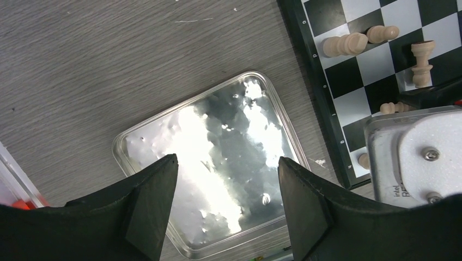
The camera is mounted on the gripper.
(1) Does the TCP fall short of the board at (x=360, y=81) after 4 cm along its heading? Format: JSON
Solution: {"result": true}
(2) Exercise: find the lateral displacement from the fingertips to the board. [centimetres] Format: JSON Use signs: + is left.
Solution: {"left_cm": -13.1}
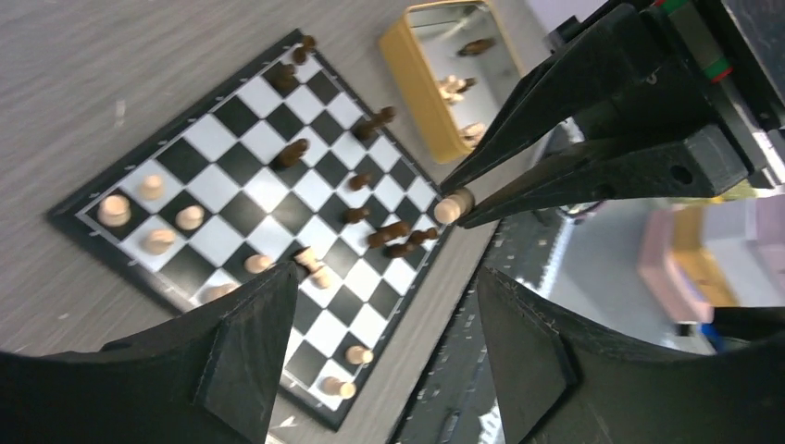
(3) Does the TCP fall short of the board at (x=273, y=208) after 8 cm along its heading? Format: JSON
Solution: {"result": true}
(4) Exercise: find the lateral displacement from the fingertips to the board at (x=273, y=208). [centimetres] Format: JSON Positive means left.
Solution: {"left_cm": 10.3}
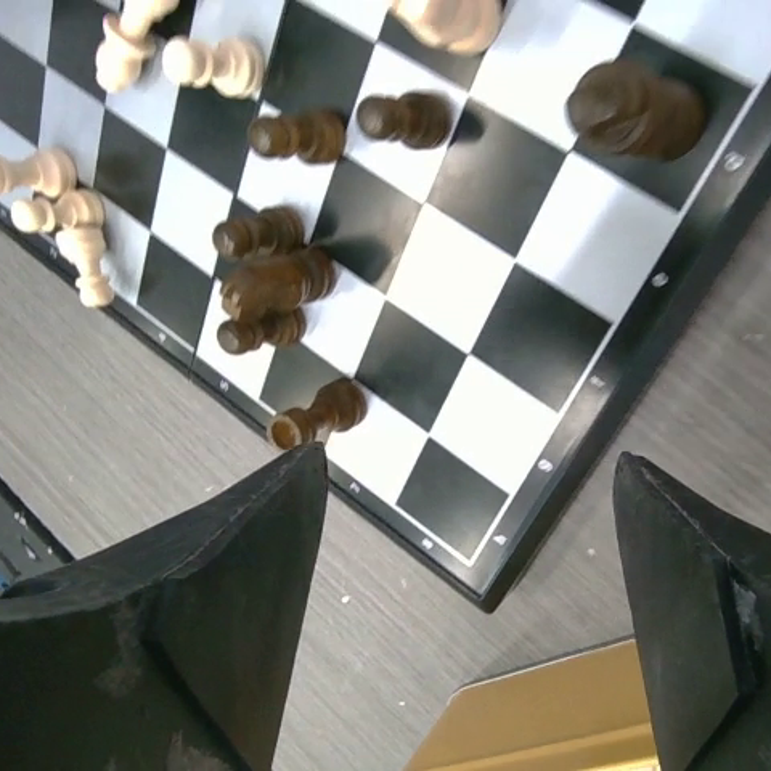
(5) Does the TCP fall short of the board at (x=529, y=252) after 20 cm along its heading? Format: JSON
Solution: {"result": false}
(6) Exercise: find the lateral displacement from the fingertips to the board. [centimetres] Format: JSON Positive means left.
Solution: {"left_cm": -1.6}
